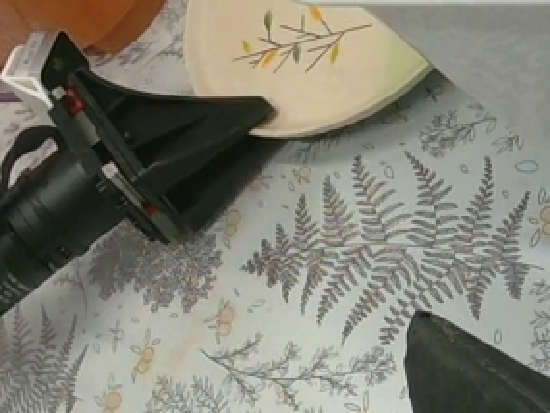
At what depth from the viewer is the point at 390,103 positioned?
0.412 meters

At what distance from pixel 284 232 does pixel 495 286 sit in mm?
123

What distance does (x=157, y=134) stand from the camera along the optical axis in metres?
0.410

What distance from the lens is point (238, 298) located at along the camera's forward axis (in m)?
0.421

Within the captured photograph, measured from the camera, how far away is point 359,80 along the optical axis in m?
0.394

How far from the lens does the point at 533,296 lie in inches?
12.86

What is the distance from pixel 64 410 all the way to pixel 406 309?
0.239m

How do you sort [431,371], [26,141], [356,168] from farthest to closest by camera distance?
1. [26,141]
2. [356,168]
3. [431,371]

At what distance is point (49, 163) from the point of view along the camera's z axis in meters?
0.419

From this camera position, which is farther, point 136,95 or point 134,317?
point 134,317

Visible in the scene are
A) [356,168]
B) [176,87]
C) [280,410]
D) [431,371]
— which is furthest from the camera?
[176,87]

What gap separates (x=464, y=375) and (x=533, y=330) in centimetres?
21.7

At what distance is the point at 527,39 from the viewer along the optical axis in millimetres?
221

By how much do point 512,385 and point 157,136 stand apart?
1.060ft

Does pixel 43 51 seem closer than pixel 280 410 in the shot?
No

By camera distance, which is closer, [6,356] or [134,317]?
[134,317]

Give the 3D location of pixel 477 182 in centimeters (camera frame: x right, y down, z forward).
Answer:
(9.3, -1.1, 36.3)

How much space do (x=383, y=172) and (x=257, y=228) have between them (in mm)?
80

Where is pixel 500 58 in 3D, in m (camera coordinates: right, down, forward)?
(0.070, -0.046, 0.246)

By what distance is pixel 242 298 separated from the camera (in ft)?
1.376

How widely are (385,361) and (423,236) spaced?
2.45 inches

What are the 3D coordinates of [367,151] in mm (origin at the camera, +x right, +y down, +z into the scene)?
(48, -29, 408)

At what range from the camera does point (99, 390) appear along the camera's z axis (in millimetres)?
458
